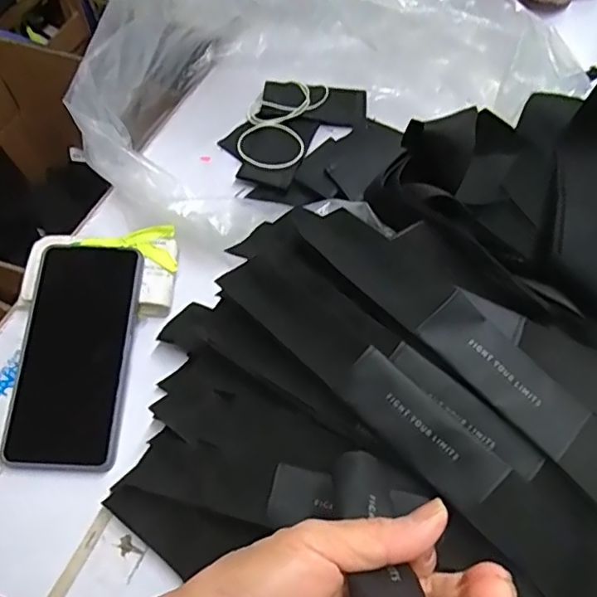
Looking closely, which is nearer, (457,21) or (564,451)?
(564,451)

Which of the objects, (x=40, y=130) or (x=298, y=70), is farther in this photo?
(x=40, y=130)

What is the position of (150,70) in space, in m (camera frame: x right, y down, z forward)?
(-0.136, -0.210, 0.518)

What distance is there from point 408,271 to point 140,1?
30.9cm

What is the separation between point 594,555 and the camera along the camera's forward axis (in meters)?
0.300

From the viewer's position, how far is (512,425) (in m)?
0.325

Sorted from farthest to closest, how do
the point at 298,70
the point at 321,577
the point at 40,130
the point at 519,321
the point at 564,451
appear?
1. the point at 40,130
2. the point at 298,70
3. the point at 519,321
4. the point at 564,451
5. the point at 321,577

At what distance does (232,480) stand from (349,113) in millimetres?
365

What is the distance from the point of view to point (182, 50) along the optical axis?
0.545 metres

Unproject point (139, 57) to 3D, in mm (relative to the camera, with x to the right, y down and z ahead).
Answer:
(-138, -210, 491)

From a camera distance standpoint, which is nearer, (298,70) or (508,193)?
(508,193)

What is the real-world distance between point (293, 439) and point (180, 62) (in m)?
0.391

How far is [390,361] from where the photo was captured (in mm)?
331

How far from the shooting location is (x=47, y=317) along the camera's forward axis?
0.424m

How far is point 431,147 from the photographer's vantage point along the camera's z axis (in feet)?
1.324

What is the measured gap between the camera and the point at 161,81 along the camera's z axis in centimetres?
54.7

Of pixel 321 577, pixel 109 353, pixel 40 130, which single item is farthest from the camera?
pixel 40 130

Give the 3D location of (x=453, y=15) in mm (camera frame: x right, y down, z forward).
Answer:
(122, -221, 441)

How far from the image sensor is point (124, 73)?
1.608ft

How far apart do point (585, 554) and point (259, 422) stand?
0.197 m

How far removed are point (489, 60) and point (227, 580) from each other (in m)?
0.443

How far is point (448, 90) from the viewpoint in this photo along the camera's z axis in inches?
22.12

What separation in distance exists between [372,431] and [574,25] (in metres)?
0.560
